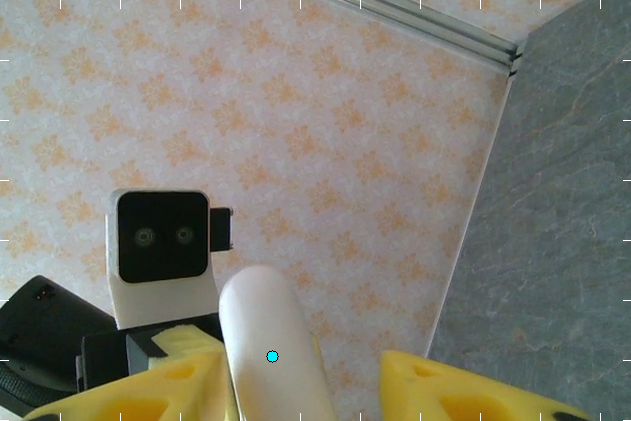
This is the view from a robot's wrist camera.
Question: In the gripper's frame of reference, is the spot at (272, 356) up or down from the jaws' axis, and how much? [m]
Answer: up by 0.004 meters

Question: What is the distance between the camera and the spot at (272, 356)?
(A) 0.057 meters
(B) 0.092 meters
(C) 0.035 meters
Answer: B

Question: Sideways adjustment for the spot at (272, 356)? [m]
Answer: left by 0.007 meters

